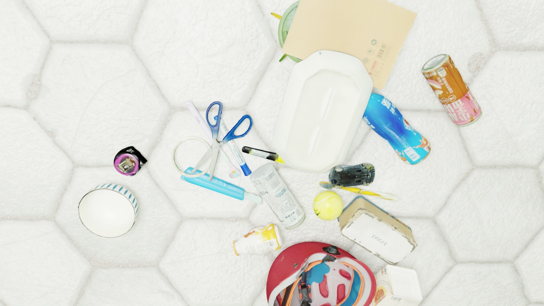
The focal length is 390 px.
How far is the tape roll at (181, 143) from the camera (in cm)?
81.9
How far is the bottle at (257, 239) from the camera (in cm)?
87.9
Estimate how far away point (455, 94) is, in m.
0.75
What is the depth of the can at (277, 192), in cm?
84.5
